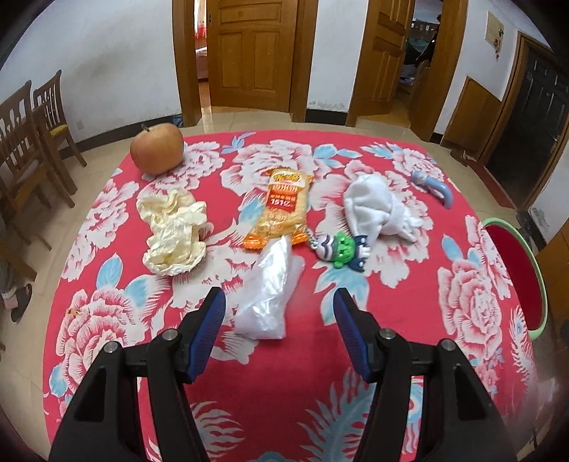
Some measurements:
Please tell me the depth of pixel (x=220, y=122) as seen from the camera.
about 156.0 centimetres

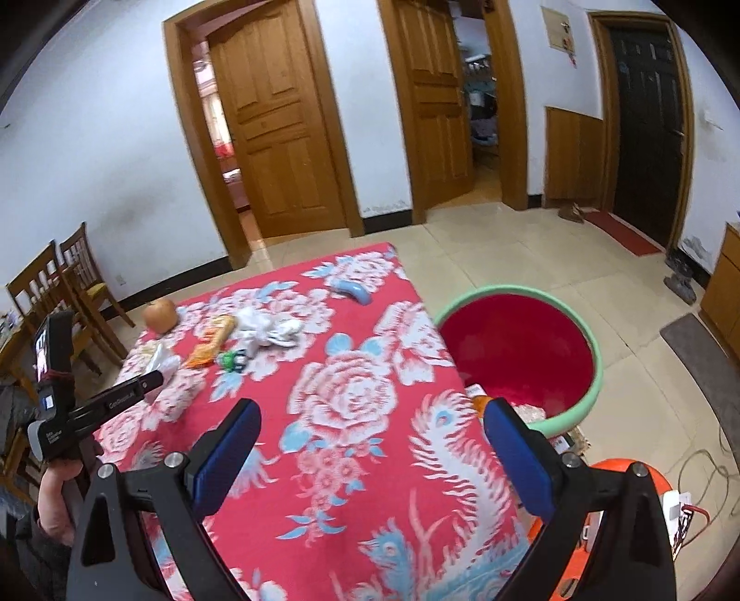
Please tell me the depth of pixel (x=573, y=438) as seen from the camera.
about 41.1 centimetres

